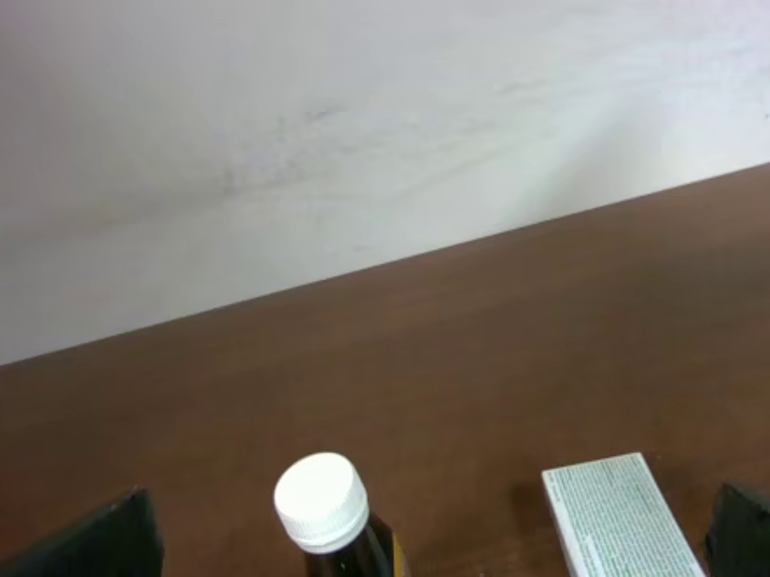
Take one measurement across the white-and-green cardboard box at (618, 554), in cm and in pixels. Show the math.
Actual span ≈ 5.0 cm
Endpoints: (571, 571), (681, 534)
Span in pixels = √((681 − 571)² + (571 − 534)²) = 116 px
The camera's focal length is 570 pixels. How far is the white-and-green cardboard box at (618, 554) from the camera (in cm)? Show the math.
Depth = focal length × actual span / span in pixels = 570 × 5.0 / 116 = 24.6 cm
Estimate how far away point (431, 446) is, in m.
0.371
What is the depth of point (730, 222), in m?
0.535
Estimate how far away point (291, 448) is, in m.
0.404
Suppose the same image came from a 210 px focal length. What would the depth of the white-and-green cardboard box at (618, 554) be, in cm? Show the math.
Depth = focal length × actual span / span in pixels = 210 × 5.0 / 116 = 9.1 cm
